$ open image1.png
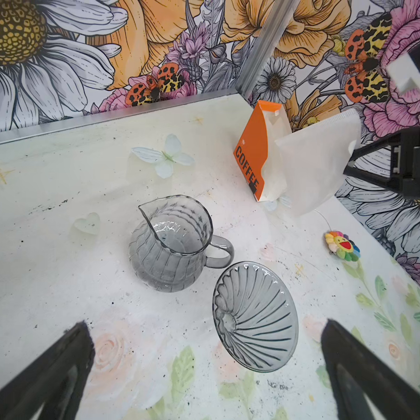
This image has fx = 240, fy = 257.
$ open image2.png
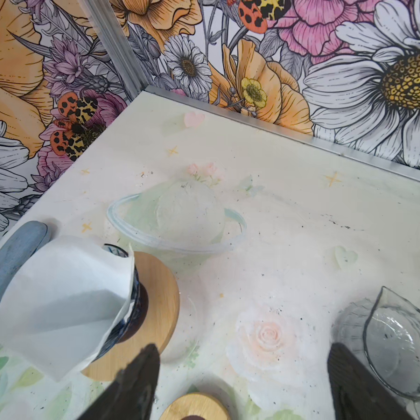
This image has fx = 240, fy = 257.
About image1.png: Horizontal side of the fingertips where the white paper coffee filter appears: right
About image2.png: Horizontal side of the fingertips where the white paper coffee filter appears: left
